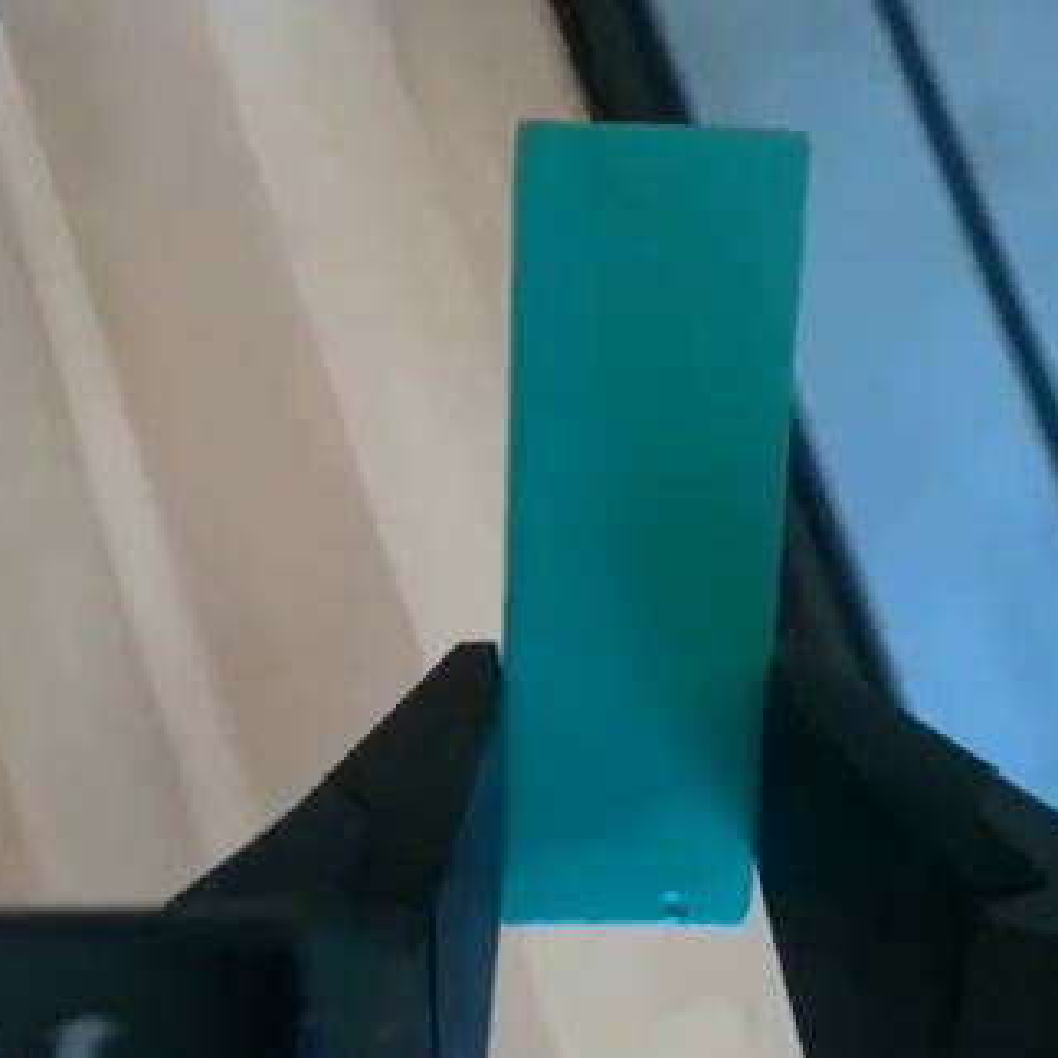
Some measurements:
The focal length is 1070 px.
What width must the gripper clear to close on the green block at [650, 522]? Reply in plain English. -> For the green block at [650, 522], the width is 24 millimetres.
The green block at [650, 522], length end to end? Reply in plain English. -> At full length, the green block at [650, 522] measures close to 72 millimetres.
